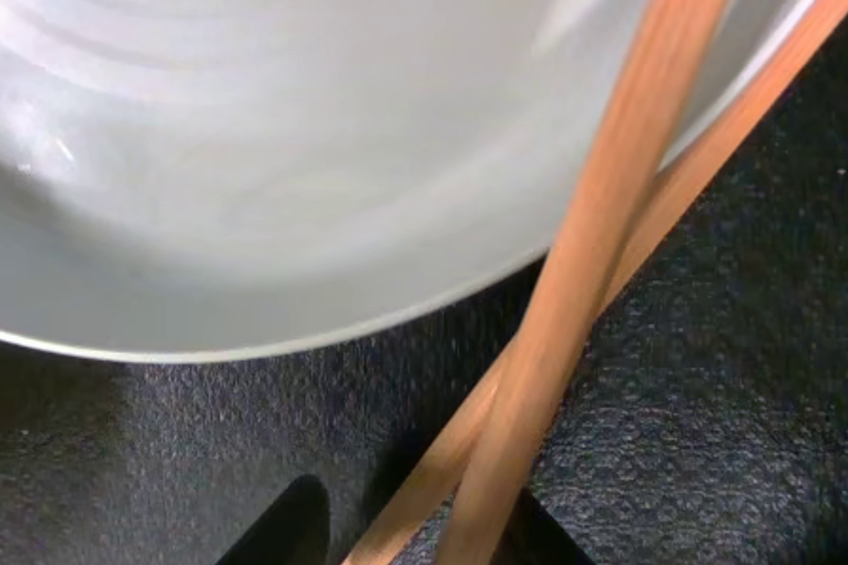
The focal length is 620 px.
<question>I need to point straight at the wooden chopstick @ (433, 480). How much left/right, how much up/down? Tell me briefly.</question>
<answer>Approximately 0.5cm to the right and 0.2cm up.</answer>
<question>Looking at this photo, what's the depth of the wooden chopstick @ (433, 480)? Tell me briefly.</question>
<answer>Estimated at 9.7cm.</answer>
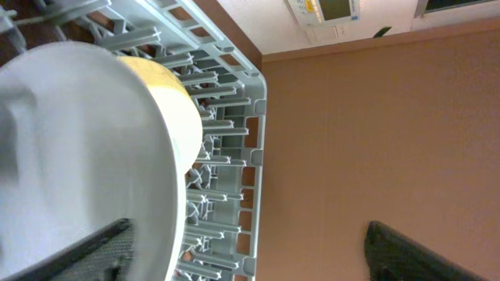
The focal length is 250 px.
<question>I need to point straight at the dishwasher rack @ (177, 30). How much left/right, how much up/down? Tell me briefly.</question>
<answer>Approximately 9.3cm to the left and 6.5cm up.</answer>
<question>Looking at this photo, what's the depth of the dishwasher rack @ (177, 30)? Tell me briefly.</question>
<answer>Estimated at 32.7cm.</answer>
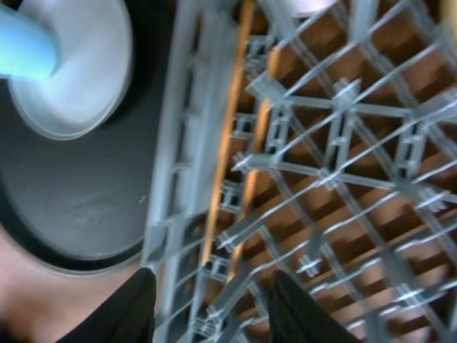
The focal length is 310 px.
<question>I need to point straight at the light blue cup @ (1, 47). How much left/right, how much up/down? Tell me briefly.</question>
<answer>Approximately 20.7cm to the left and 5.7cm up.</answer>
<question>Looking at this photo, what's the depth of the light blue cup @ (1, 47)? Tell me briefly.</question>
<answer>Estimated at 30.2cm.</answer>
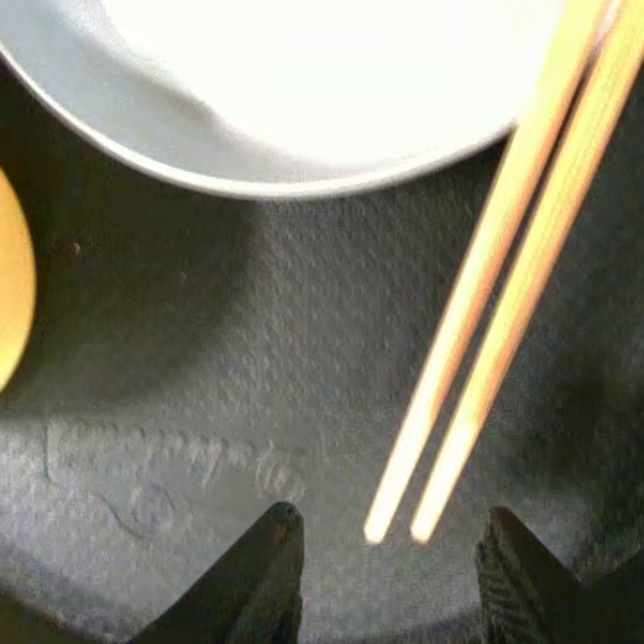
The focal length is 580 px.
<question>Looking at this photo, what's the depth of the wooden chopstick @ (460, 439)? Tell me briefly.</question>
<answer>Estimated at 14.8cm.</answer>
